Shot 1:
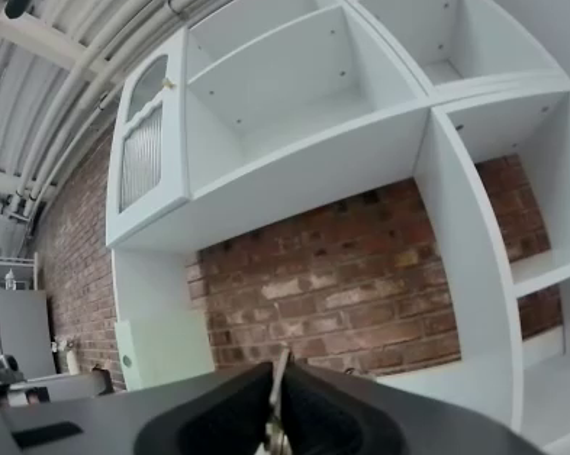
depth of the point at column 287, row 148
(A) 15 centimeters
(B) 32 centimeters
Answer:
B
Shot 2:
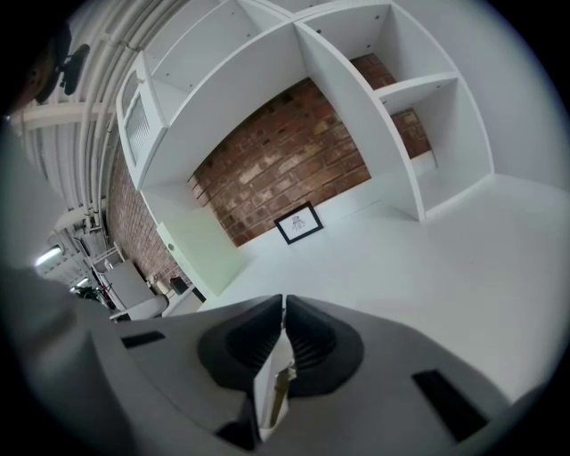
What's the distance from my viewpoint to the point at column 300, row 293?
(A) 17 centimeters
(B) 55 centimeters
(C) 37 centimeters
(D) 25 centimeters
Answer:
D
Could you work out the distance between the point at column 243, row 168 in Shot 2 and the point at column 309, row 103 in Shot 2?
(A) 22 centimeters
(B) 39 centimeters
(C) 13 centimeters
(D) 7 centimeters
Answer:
B
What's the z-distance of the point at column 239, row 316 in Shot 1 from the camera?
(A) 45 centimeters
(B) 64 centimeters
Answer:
B
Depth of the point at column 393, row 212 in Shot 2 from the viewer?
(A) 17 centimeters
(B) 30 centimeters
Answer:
B
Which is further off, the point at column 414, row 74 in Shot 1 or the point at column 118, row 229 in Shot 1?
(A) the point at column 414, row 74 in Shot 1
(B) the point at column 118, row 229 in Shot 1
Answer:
B
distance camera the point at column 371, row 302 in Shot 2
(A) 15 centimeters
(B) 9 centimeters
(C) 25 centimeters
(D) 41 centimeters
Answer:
A
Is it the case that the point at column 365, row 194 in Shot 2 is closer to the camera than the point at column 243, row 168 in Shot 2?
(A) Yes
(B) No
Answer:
A
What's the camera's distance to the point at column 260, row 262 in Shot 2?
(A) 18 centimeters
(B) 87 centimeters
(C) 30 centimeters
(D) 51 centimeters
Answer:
D
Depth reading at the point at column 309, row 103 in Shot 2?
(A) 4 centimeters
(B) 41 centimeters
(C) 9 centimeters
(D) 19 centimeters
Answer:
B
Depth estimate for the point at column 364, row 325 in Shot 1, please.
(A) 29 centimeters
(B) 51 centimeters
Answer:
B
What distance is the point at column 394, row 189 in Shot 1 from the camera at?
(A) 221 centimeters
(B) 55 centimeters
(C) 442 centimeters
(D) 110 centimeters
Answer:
B
